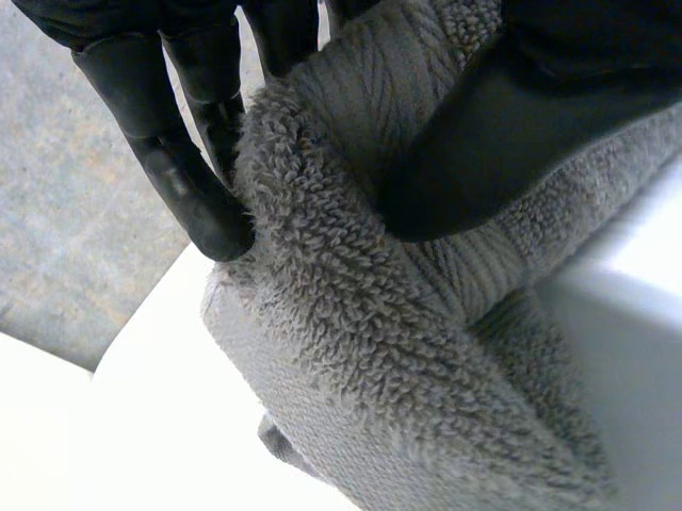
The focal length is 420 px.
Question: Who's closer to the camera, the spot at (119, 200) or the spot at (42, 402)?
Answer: the spot at (42, 402)

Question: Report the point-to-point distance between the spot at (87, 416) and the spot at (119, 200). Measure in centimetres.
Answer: 28.4 cm

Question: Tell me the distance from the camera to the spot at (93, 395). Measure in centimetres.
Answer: 53.3 cm

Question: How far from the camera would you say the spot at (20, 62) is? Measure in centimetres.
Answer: 50.0 cm

